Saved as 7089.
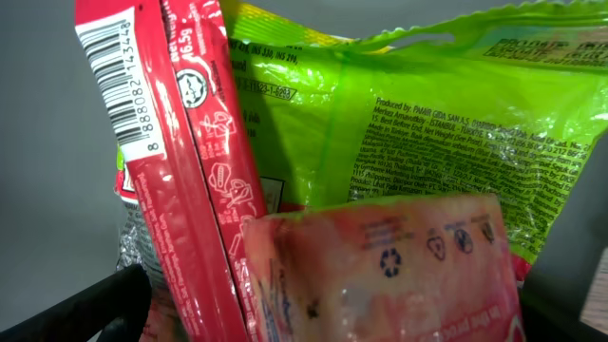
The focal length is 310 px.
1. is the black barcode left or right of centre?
Left.
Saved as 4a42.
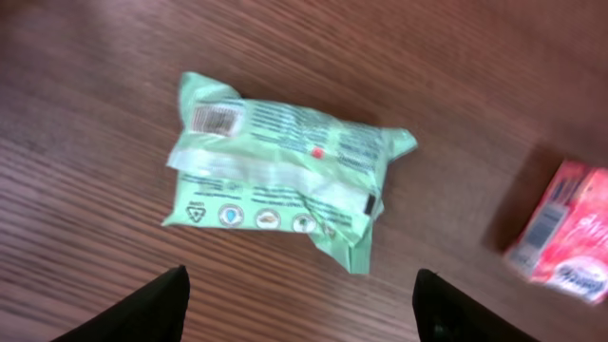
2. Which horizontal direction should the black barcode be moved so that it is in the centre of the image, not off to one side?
Left.
